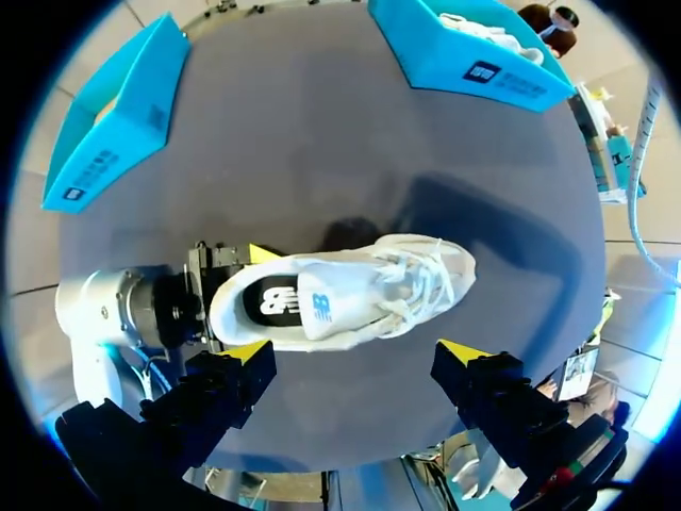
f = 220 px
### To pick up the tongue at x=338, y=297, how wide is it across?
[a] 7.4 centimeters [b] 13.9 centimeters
a

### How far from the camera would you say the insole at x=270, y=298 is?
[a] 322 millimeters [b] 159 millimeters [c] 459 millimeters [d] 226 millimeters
d

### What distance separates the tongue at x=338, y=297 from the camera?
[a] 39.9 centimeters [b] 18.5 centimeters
b

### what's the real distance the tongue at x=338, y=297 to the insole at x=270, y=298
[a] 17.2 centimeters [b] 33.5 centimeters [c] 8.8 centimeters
c

